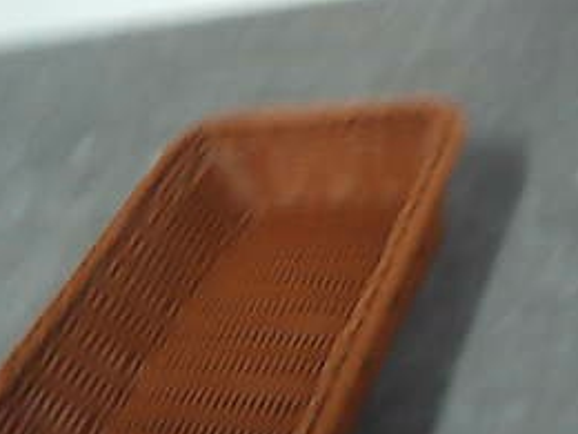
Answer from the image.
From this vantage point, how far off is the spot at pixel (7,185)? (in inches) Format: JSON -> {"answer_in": 31.7}
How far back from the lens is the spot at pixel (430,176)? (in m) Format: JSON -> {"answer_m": 0.510}
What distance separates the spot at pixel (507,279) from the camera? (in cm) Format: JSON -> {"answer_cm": 52.2}
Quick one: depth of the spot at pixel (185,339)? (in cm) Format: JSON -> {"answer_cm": 58.4}
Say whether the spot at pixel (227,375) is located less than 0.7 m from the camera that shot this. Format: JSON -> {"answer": true}
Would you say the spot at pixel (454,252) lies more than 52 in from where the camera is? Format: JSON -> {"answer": false}
